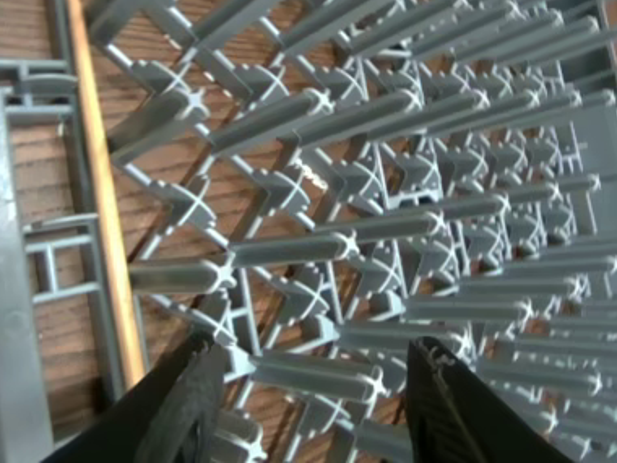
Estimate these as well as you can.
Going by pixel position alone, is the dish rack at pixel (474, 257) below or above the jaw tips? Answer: above
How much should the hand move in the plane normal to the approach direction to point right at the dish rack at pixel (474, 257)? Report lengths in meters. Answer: right: 0.109 meters and down: 0.140 meters
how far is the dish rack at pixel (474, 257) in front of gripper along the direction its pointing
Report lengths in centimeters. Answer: ~22.9 centimeters
